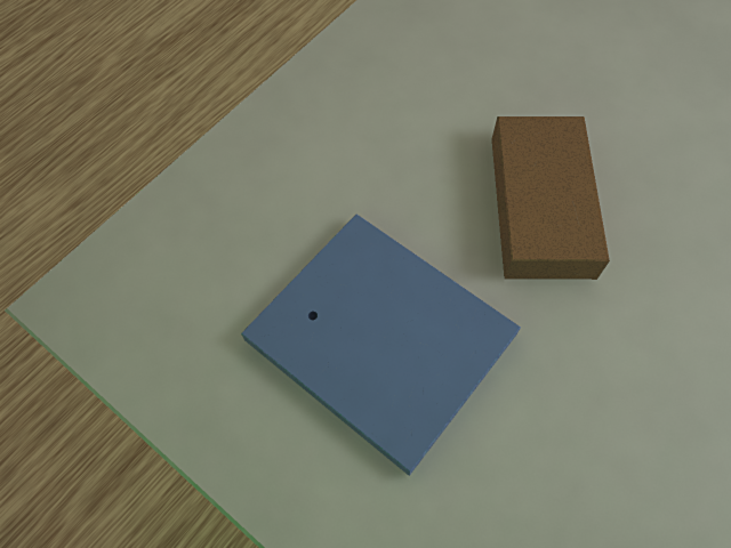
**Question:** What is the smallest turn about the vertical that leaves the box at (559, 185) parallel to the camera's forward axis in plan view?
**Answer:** 3 deg.

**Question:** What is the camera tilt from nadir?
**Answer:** 27 deg.

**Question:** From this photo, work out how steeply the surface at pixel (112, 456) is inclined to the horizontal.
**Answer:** 0 deg.

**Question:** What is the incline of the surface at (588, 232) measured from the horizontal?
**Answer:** 0 deg.

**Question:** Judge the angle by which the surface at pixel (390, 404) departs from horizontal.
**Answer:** 0 deg.

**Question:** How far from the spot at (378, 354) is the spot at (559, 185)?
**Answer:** 0.15 meters.

